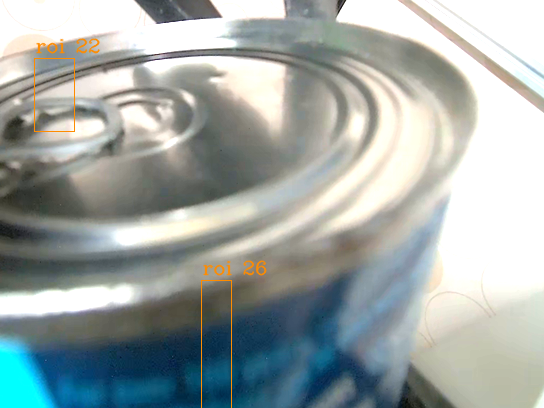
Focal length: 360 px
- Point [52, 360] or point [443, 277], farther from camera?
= point [443, 277]
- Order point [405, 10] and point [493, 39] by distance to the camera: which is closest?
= point [493, 39]
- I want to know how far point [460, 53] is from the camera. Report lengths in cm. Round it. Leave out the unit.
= 60
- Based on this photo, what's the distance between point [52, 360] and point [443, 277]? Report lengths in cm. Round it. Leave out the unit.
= 69
